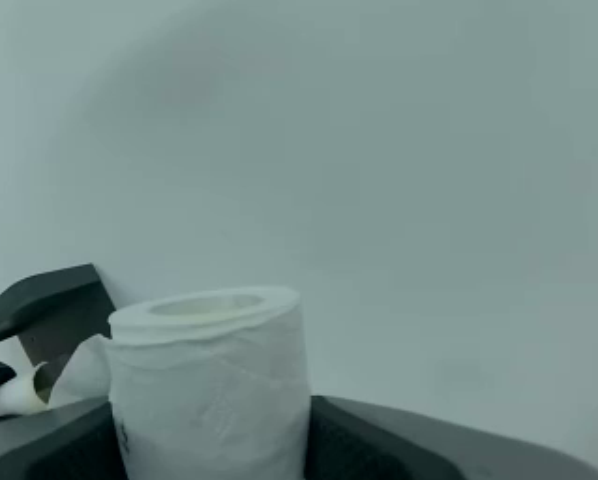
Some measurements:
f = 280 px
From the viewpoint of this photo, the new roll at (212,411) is 61mm away.
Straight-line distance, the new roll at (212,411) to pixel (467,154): 289mm.
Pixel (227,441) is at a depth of 63mm.
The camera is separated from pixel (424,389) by 266mm.
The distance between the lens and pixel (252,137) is 241mm.
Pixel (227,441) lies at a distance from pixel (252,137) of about 230mm.
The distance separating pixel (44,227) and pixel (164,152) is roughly 171mm.
